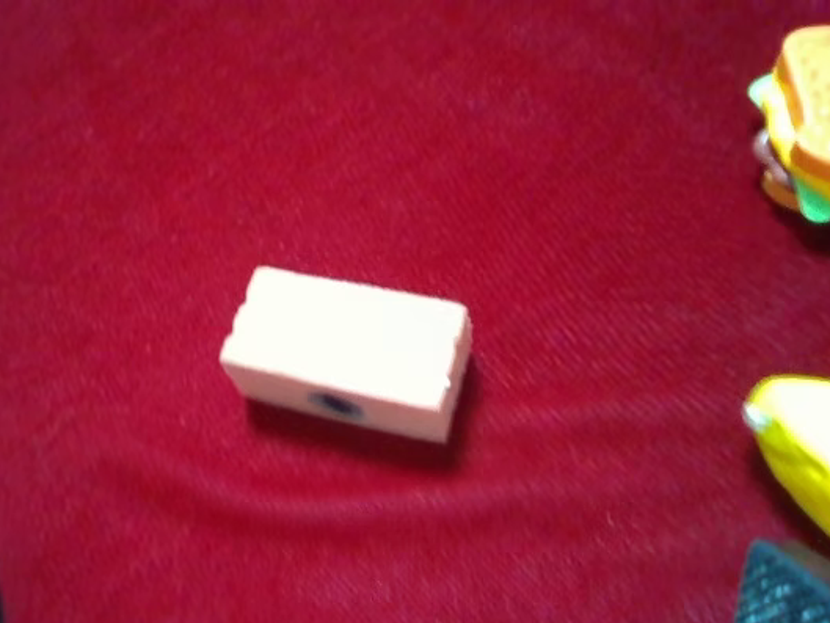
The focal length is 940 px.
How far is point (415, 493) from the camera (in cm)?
26.6
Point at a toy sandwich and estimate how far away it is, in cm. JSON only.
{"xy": [794, 94], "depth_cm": 26.3}
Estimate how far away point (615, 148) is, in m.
0.297
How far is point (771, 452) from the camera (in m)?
0.238
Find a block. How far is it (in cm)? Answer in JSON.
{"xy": [358, 353], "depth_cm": 25.1}
